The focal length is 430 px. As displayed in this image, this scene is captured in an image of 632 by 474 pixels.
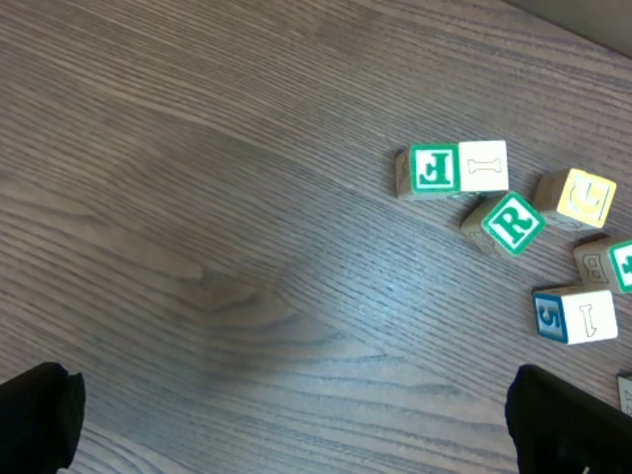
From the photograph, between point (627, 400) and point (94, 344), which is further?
point (627, 400)

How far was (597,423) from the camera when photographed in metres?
0.07

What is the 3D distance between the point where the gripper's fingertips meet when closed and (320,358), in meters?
0.19

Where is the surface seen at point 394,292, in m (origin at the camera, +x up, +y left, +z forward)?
(-0.037, -0.051, 0.290)

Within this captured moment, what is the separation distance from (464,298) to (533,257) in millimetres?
56

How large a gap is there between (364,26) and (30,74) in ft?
0.75

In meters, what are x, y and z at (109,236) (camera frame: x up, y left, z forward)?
(0.000, 0.137, 0.272)

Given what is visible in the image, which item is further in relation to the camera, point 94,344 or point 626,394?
point 626,394

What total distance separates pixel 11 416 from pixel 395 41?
302 mm

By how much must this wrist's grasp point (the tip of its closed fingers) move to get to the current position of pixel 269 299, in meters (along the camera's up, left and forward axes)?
(-0.007, 0.022, 0.186)

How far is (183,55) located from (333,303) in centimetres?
19.6

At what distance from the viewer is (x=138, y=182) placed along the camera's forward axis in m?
0.28

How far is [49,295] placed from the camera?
26.6 cm

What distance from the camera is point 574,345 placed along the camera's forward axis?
300mm

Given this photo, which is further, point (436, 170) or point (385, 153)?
point (385, 153)

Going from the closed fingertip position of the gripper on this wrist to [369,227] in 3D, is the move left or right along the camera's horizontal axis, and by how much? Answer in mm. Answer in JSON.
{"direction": "right", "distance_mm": 44}

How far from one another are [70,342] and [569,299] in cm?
31.4

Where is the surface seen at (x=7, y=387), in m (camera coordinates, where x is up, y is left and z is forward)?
(-0.029, 0.060, 0.077)

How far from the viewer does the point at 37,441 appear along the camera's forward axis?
0.08 m

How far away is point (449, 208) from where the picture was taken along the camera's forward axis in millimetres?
297

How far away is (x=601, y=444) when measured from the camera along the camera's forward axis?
67 millimetres

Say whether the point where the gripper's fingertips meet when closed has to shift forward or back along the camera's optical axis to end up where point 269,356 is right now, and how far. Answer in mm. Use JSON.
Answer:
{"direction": "forward", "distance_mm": 184}

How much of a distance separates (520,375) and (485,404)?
0.23m

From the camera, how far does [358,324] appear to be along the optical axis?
28.6 cm

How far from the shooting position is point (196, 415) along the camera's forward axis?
0.27 metres
